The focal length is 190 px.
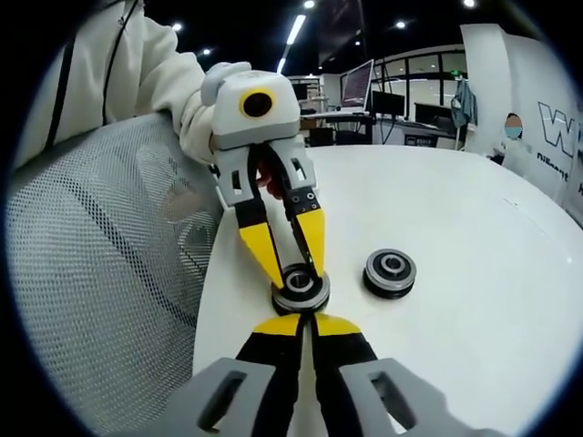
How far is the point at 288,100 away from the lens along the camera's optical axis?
0.14 meters

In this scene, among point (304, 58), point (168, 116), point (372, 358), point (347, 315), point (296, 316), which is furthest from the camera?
point (304, 58)

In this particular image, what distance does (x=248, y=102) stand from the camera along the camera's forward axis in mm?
123

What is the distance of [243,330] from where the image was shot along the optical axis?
0.12m

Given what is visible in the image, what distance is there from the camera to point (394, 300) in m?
0.13

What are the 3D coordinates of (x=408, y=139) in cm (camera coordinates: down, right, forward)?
(-94.6, 121.3, 176.2)

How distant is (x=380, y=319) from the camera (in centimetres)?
11.9

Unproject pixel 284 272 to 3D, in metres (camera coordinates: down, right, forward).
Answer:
(0.036, -0.011, 0.139)

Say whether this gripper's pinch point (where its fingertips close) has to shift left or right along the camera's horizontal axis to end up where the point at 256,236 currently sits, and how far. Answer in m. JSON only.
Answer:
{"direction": "left", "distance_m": 0.033}

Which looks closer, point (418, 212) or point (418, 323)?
point (418, 323)

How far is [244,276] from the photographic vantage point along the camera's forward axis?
0.17 meters

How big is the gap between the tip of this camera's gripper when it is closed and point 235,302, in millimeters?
58

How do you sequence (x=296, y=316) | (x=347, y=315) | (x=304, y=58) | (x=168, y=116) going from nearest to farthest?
(x=296, y=316) → (x=347, y=315) → (x=168, y=116) → (x=304, y=58)

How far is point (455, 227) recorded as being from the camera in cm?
19.5

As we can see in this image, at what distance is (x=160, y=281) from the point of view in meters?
0.14

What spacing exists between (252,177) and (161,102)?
0.23 metres

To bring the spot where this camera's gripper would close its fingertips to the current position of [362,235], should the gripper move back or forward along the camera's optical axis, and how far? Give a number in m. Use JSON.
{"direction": "forward", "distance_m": 0.076}

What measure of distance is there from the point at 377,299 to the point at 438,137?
2466mm

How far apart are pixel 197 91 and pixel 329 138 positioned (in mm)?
3604

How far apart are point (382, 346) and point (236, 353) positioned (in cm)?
9.7

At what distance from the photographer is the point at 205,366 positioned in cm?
9.4

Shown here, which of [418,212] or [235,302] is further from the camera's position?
[418,212]

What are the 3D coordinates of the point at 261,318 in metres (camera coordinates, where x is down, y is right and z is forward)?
(0.069, -0.028, 0.130)

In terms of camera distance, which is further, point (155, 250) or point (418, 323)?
point (155, 250)

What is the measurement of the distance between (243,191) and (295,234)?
0.05 m

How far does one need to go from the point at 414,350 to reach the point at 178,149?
1.146ft

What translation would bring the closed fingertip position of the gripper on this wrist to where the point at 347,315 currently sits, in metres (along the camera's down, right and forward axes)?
(0.004, 0.030, 0.000)
